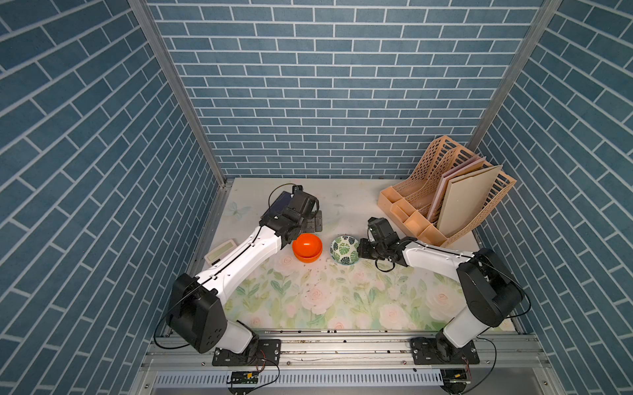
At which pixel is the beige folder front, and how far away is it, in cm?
(466, 195), 96.5 cm
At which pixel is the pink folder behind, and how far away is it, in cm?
(434, 212), 94.0 cm
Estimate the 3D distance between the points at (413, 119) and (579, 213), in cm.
60.9
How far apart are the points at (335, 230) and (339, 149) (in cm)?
37.5
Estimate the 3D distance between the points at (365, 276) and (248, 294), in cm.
43.1
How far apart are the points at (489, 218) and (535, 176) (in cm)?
26.6
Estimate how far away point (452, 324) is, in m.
0.62
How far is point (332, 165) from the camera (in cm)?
120.1
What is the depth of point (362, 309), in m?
0.84
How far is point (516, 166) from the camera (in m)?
0.86
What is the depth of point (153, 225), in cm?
77.1
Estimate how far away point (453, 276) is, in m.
0.53
